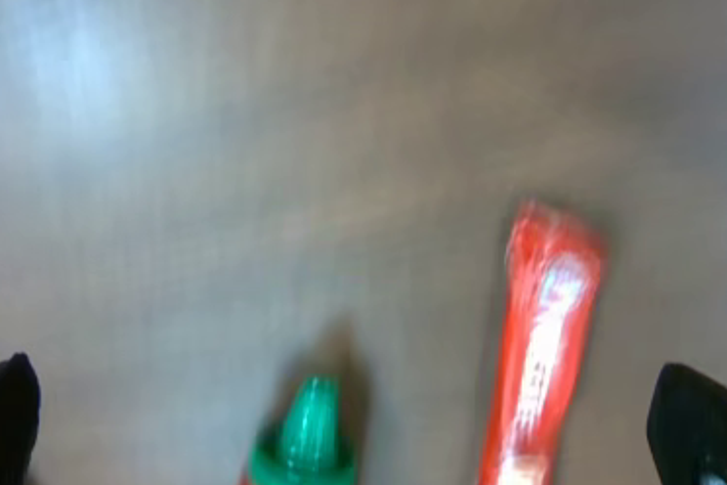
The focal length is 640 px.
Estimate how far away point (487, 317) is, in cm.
23.3
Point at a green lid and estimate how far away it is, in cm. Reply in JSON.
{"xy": [303, 468], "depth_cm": 24.8}
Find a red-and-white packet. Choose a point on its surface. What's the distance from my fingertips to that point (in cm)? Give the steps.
Where the fingertips would meet: at (342, 393), depth: about 9.5 cm
Red-and-white packet: at (555, 257), depth: about 21.0 cm
Forward = object depth - fingertip depth = 21.0 - 9.5 = 11.5 cm
Right of the fingertips: about 7.0 cm
Down from the fingertips: about -0.3 cm
Distance = sqrt(forward^2 + right^2 + down^2) = sqrt(11.5^2 + 7.0^2 + (-0.3)^2) = 13.5 cm
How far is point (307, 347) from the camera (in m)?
0.249
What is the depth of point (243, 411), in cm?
26.6
